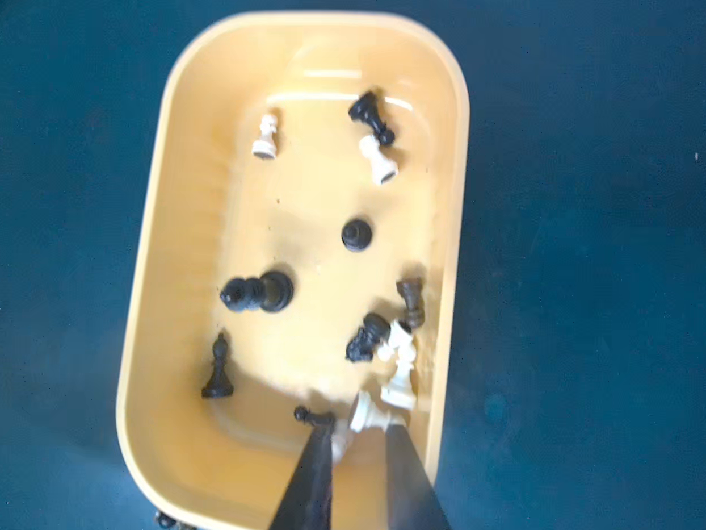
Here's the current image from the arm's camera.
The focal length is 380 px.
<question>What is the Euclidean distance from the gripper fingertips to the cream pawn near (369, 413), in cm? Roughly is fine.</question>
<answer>Approx. 14 cm</answer>
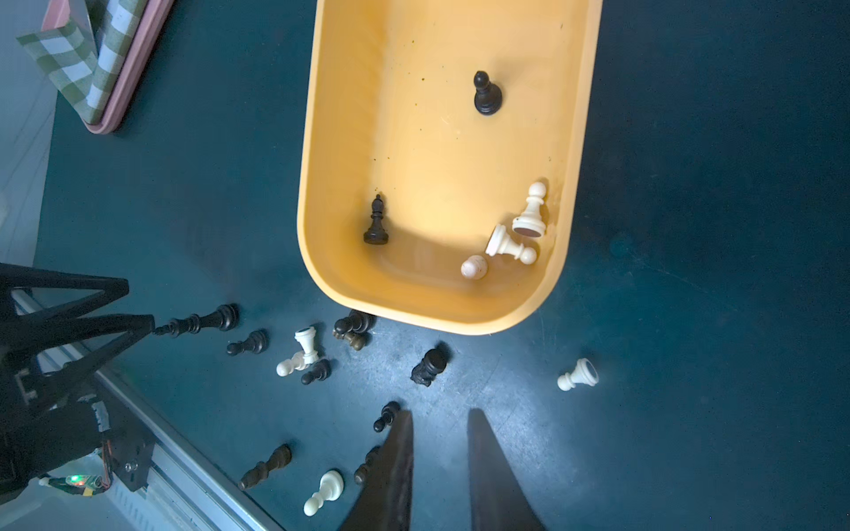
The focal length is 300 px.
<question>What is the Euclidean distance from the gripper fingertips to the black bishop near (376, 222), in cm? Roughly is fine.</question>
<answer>Approx. 17 cm</answer>
